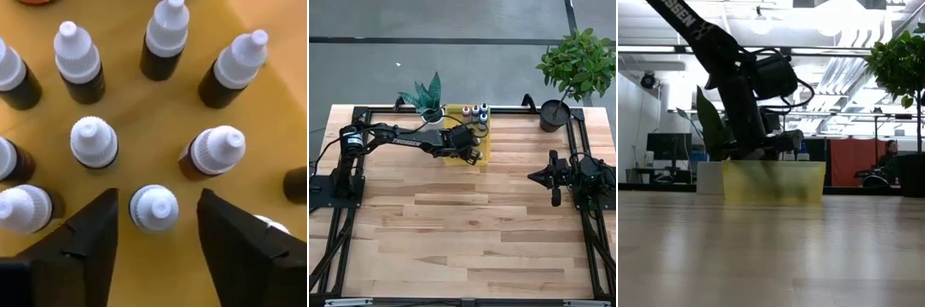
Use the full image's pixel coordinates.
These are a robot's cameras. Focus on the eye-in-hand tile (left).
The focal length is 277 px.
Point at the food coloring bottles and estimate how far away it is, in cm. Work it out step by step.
Location: (93, 140)
Endpoints: (70, 142), (117, 142)
Size in the image = 117 − 70 = 47 px
Real size ≈ 1.7 cm
Depth = focal length × real size / size in the image = 277 × 1.7 / 47 = 10.0 cm
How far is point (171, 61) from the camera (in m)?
0.126
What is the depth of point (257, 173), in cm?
14.0
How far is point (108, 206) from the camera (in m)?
0.086
